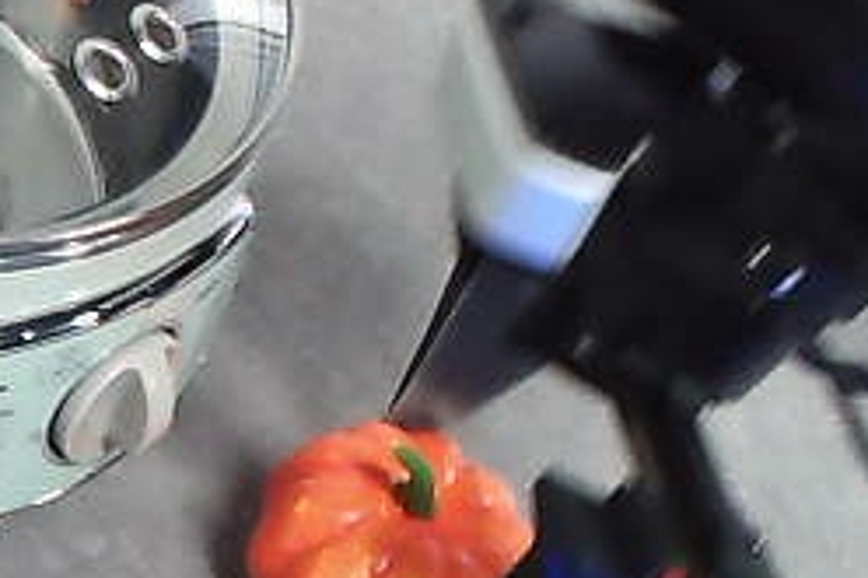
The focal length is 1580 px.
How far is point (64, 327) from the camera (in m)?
0.351
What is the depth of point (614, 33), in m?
0.350
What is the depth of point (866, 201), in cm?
33.6
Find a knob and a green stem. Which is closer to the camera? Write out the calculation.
Knob: at (117, 408), depth ≈ 38.2 cm
Green stem: at (421, 495), depth ≈ 44.0 cm
Compare the depths: 38.2 < 44.0
Answer: knob
